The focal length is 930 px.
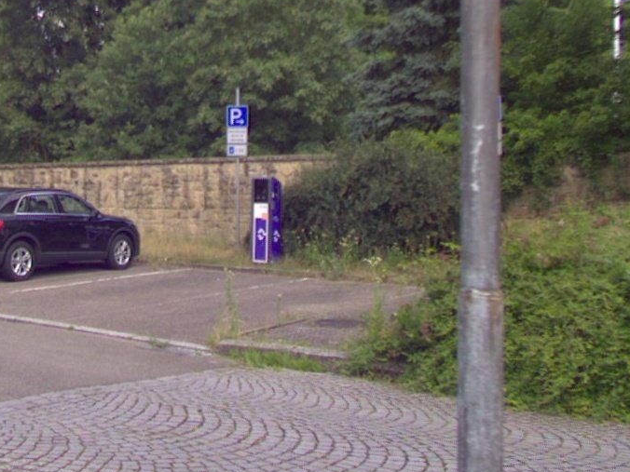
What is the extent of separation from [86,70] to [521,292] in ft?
120

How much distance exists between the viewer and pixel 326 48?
3343cm

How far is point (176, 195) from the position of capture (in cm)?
2286

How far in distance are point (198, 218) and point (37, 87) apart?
25.4 meters

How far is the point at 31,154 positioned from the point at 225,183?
24063mm

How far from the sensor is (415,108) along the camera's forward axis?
2149cm

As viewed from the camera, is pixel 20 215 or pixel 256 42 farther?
pixel 256 42

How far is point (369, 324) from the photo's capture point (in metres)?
11.1

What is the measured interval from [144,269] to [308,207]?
3.45 m

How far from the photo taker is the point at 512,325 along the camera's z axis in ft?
27.3

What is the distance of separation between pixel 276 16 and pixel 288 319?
26.5m

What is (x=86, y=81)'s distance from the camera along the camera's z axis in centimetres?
4150

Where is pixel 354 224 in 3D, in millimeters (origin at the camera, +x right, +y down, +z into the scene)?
(646, -207, 17434)

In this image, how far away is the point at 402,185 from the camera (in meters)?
17.0

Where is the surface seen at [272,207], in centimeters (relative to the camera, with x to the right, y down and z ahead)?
(-84, -54, 1802)

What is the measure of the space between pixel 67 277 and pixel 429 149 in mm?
7769

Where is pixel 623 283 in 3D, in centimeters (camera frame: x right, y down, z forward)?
(239, 34, 829)

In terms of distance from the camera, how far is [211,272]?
59.3ft

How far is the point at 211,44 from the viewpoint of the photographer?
1357 inches

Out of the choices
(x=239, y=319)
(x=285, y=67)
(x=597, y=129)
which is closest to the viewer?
(x=239, y=319)

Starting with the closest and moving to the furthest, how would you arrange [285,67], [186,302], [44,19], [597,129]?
[186,302], [597,129], [285,67], [44,19]

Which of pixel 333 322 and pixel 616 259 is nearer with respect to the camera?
pixel 616 259

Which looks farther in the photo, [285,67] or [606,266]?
[285,67]
